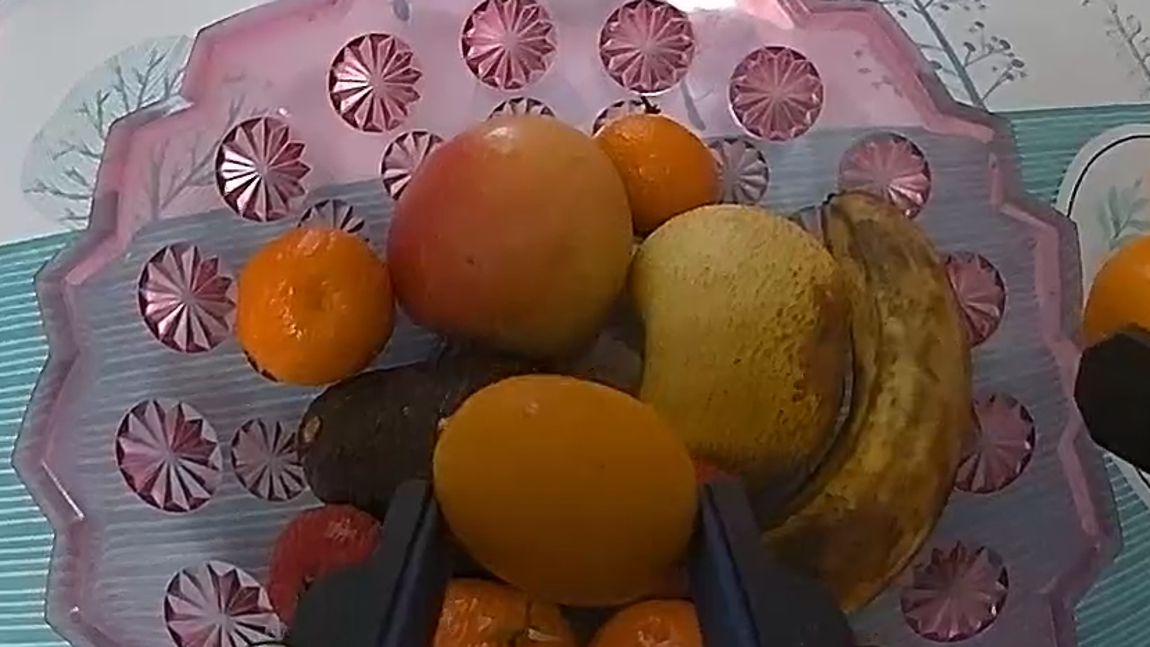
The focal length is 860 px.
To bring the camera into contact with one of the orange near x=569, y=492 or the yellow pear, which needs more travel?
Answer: the yellow pear
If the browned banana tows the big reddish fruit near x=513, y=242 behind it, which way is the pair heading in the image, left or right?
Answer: right
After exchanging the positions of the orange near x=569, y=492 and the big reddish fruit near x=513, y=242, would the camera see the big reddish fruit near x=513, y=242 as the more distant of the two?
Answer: no
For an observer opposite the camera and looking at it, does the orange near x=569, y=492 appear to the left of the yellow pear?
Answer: no
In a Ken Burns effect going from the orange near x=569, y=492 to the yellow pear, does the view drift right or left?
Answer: right
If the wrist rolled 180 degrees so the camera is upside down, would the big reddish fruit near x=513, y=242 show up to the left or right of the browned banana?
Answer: right
